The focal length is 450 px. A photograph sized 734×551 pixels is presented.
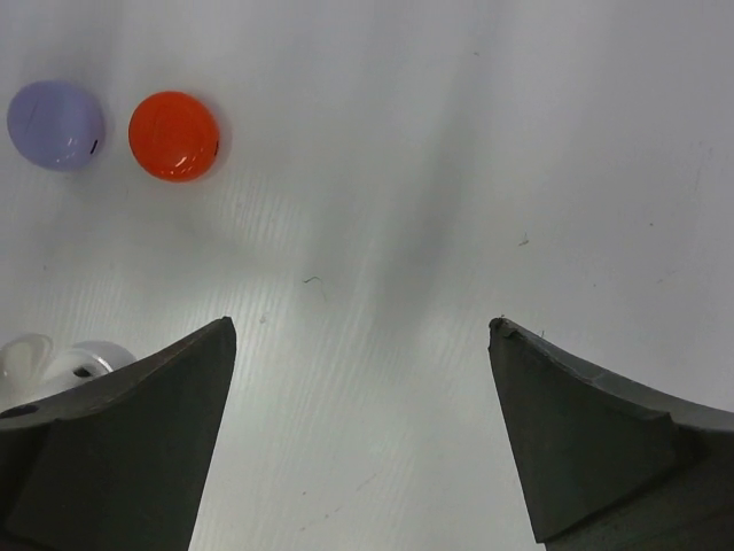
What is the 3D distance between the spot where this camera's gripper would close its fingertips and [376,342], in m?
0.121

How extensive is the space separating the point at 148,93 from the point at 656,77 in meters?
0.286

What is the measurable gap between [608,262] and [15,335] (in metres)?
0.364

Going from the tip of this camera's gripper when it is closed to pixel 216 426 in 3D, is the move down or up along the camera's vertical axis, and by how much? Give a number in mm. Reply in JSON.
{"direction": "down", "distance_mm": 27}

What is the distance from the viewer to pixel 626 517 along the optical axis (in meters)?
0.074

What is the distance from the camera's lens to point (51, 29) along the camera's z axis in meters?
0.258

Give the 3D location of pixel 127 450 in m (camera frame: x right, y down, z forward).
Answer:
(-0.044, 0.032, 0.082)

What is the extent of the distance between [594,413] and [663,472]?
19 millimetres

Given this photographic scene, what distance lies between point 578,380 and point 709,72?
9.59 inches

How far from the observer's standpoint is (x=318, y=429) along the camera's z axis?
27.7 cm

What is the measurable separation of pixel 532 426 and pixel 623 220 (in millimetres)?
188

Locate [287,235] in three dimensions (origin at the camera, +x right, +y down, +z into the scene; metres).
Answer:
(-0.047, -0.024, 0.263)

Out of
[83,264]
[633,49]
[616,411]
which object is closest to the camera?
[616,411]

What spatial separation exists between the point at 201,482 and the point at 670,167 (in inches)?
10.82

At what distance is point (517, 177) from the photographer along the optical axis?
0.252 metres

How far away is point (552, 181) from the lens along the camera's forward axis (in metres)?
0.252

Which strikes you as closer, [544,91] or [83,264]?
[544,91]

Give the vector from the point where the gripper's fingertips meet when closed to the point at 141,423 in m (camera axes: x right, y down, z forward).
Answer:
(-0.043, 0.012, -0.062)

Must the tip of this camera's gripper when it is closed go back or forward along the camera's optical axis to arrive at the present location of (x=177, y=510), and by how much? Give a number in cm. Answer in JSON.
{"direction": "back", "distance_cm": 4.5}

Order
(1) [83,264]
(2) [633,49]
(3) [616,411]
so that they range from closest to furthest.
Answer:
1. (3) [616,411]
2. (2) [633,49]
3. (1) [83,264]

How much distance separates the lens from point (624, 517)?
74 millimetres

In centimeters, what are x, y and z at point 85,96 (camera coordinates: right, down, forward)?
(-16.1, -10.3, 25.3)

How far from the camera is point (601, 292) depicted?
0.257 metres

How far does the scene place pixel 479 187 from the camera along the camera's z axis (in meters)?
0.254

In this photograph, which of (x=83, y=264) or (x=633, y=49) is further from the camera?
(x=83, y=264)

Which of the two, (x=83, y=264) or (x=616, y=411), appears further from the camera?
(x=83, y=264)

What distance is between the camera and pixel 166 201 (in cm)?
26.5
